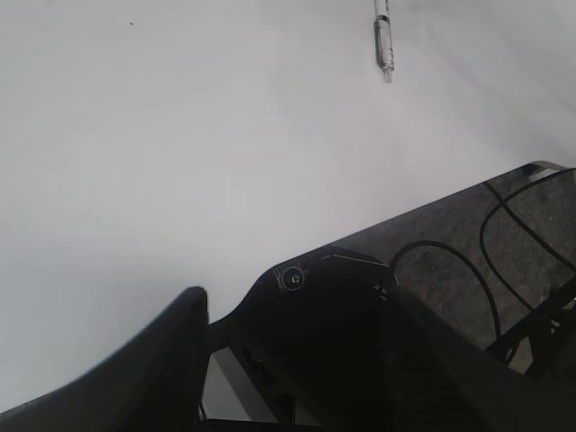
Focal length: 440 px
the surface at (181, 270) range from camera: 36 cm
the surface at (551, 285) depth from viewpoint: 131 cm
lens-to-surface at (116, 176) distance: 36 cm
distance the surface at (23, 72) to the surface at (116, 176): 10 cm
camera range to the surface at (130, 159): 36 cm
spatial distance the surface at (346, 178) to the surface at (41, 209): 25 cm
distance camera to the surface at (41, 209): 34 cm
farther from viewpoint the surface at (23, 72) vs the surface at (346, 178): The surface at (346, 178)
